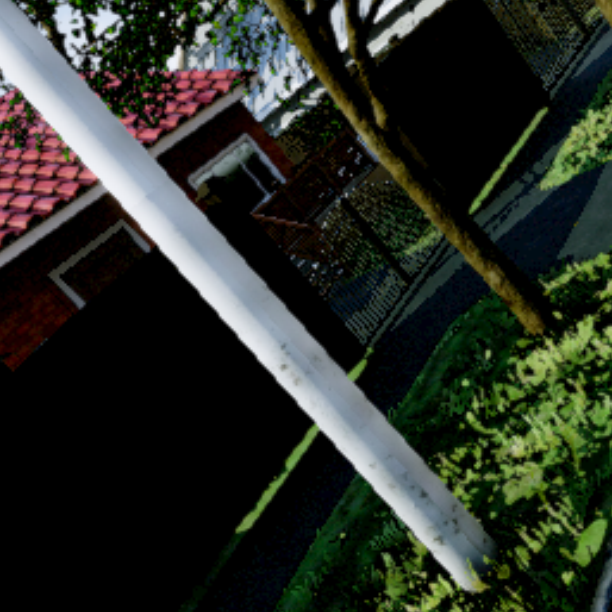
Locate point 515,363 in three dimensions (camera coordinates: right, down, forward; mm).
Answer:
(1781, 474, 6199)

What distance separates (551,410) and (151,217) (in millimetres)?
3164

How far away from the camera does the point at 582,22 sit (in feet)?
49.5

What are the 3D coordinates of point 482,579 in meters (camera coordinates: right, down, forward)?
(1.00, 1.52, 4.19)

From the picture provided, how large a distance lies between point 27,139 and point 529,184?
10130mm

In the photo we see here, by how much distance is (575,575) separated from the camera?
156 inches

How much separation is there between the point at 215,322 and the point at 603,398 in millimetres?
4045

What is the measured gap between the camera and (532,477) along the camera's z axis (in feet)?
15.8

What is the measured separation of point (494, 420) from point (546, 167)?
5.20 meters

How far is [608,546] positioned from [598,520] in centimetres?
28

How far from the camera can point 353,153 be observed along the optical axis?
50.9 feet

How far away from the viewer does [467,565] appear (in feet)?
13.7

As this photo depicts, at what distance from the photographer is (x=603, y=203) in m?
7.62

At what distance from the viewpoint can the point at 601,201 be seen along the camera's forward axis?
7715mm

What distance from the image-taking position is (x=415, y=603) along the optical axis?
4.50 metres

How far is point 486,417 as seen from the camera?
582 cm

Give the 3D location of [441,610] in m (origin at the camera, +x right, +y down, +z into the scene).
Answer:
(0.82, 1.78, 4.45)
